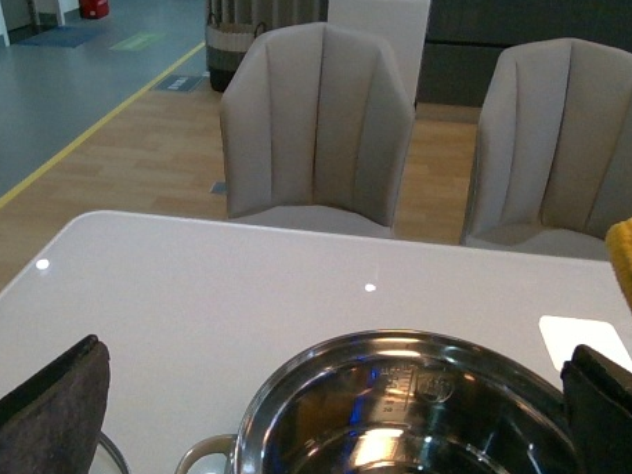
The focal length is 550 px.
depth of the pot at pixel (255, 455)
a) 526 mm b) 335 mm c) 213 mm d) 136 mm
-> b)
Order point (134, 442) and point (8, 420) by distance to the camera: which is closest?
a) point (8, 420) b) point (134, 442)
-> a)
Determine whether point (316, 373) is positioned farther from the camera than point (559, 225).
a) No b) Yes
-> a)
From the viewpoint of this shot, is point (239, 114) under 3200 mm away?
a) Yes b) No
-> a)
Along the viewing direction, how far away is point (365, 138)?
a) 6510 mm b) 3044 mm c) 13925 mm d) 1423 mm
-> d)
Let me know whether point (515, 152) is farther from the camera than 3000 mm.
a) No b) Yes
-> a)
